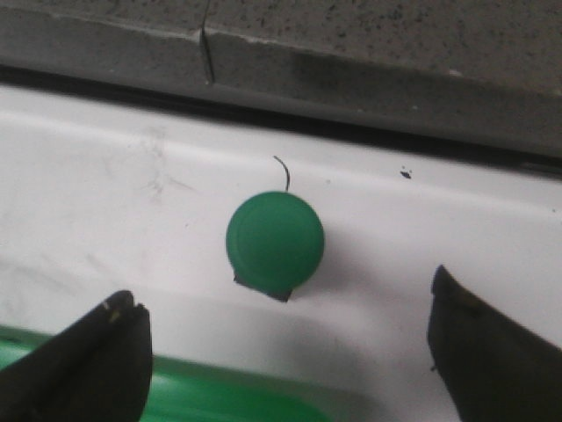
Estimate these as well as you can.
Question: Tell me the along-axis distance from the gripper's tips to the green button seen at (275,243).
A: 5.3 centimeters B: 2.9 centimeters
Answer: A

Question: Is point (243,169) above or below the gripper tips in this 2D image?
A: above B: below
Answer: A

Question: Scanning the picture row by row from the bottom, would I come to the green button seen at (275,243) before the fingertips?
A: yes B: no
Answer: B

